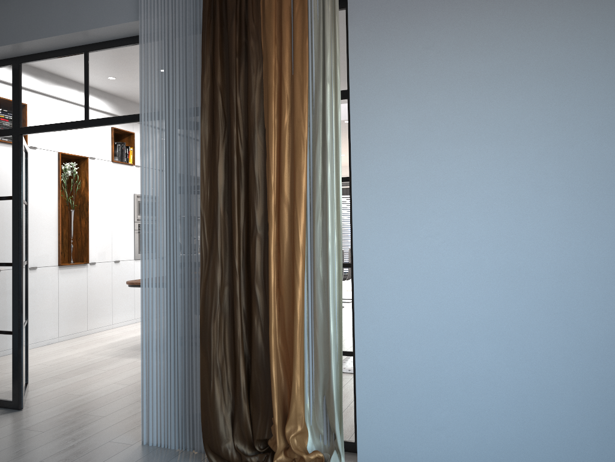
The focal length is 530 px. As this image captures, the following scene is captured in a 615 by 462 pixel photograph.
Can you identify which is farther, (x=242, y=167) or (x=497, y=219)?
(x=242, y=167)

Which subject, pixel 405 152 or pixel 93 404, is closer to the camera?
pixel 405 152

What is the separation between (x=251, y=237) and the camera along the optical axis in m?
3.02

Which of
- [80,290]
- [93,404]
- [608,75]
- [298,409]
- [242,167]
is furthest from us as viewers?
[80,290]

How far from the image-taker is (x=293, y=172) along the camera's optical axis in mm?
2956

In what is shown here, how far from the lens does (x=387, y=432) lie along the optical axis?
285cm

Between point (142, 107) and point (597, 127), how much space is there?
2.59 meters

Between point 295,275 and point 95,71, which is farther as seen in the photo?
point 95,71

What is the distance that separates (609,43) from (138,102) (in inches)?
114

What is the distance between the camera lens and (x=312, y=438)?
292 cm

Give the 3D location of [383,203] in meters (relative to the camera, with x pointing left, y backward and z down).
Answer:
(-0.41, -2.89, -0.07)

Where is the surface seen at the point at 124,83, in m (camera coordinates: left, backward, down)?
(1.30, -3.78, -0.94)

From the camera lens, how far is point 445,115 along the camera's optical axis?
2.79m

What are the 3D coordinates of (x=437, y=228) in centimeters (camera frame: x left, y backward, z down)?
(-68, -279, 6)

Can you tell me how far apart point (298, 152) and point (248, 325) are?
1.02 m

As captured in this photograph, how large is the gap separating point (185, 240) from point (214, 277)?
38 centimetres

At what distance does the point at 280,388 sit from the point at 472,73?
198cm

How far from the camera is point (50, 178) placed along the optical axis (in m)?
6.63

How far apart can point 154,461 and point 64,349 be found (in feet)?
12.1

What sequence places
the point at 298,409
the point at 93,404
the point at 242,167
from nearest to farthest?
the point at 298,409 → the point at 242,167 → the point at 93,404

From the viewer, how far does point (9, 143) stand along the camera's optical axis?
4141 millimetres

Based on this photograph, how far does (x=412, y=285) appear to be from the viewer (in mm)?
2827

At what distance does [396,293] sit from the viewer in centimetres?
286
